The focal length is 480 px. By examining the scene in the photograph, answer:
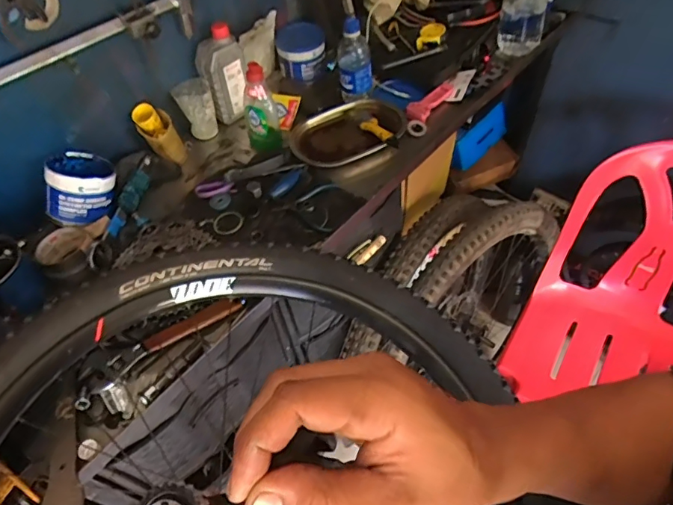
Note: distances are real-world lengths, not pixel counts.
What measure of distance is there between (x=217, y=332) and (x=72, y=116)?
437 millimetres

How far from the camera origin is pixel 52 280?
74.0cm

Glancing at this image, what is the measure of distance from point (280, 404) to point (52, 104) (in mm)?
750

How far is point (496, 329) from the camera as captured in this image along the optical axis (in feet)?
4.369

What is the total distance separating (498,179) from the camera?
1412mm

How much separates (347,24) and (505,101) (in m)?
0.569

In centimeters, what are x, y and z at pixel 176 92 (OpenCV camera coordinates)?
(-29.9, -30.0, 90.4)

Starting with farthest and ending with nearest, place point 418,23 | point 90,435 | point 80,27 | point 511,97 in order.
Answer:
point 511,97
point 418,23
point 80,27
point 90,435

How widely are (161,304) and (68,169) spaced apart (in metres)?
0.354

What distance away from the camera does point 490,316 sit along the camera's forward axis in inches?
59.78

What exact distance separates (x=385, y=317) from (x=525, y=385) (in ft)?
1.793

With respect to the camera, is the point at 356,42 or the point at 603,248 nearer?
the point at 356,42

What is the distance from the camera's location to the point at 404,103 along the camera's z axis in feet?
3.269

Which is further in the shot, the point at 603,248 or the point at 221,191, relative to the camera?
the point at 603,248

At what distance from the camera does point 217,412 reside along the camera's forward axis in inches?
30.65

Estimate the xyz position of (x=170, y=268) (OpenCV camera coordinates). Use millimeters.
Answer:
(-218, 21, 633)

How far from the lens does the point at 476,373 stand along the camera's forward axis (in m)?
0.628

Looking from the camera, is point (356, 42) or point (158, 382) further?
point (356, 42)

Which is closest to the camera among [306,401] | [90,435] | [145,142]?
[306,401]

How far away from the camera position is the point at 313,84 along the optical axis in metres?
1.047

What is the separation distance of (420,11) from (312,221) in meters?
0.613

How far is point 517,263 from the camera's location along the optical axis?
1370 mm

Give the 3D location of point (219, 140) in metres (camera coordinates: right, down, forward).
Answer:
(-0.237, -0.228, 0.977)
